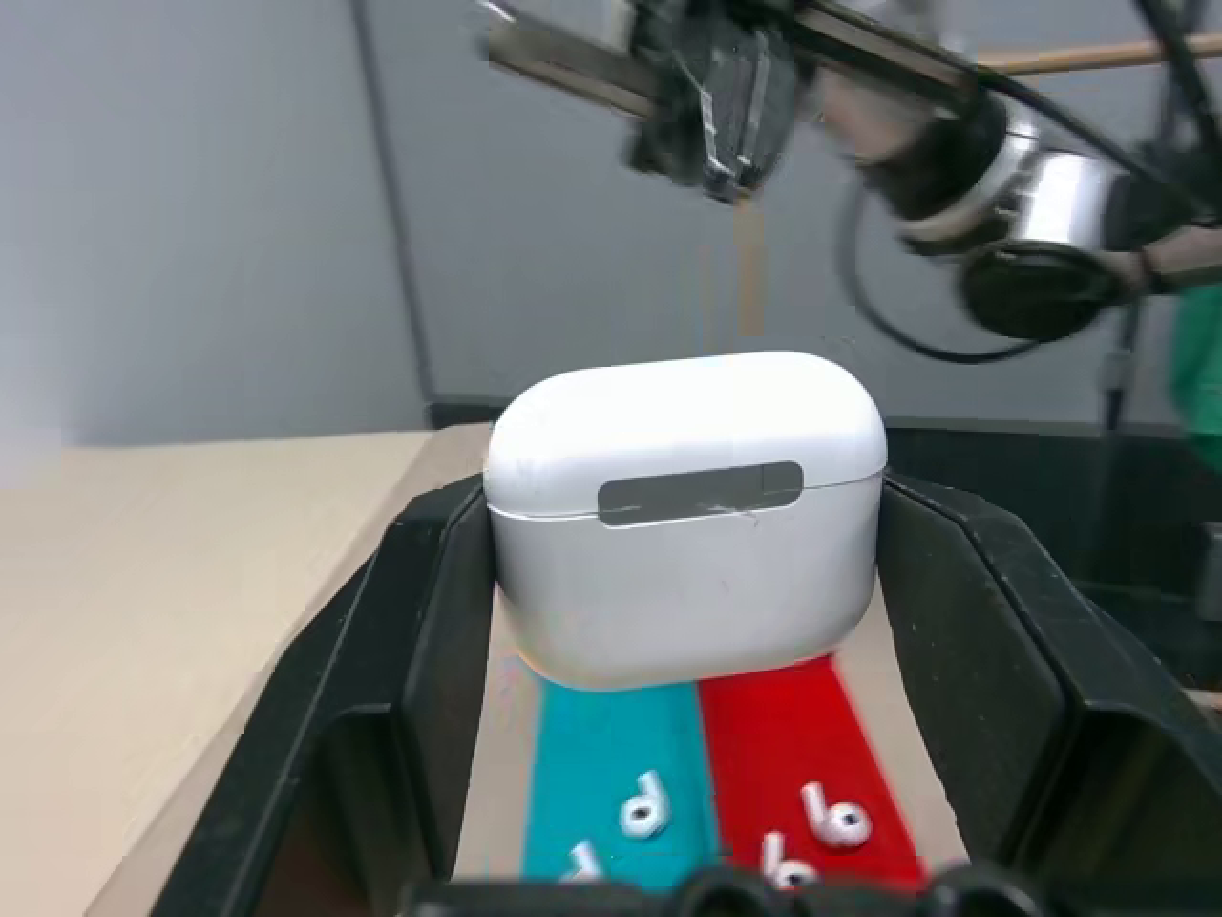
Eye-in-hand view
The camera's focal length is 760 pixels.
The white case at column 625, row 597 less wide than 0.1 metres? Yes
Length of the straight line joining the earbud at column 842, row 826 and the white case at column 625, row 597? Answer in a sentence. The straight-line distance between the earbud at column 842, row 826 and the white case at column 625, row 597 is 0.235 metres.
